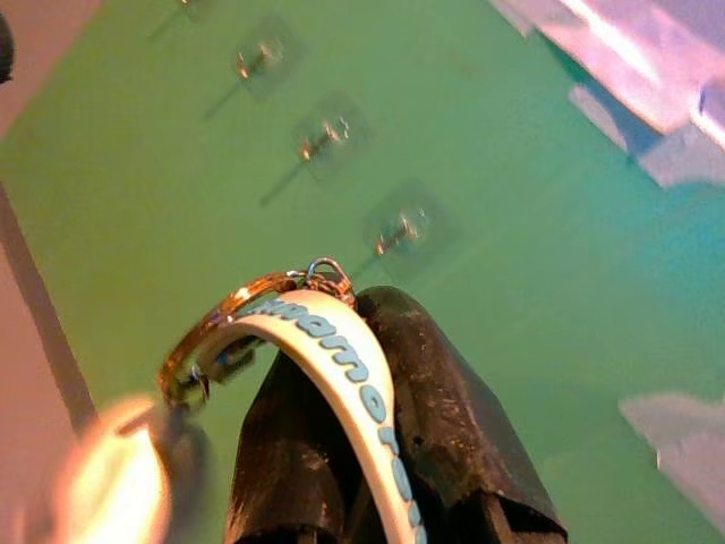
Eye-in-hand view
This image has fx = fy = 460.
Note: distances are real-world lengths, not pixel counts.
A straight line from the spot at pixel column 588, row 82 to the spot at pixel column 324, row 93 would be 212 millimetres long.
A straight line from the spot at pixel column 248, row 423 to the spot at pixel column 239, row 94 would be 455 millimetres long.
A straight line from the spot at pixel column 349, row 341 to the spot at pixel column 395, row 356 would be 7 millimetres long.
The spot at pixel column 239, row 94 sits 460 millimetres from the camera.
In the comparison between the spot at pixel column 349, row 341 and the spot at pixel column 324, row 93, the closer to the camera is the spot at pixel column 349, row 341.
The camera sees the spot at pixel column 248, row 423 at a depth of 64 millimetres.
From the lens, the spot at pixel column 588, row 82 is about 298 millimetres away.
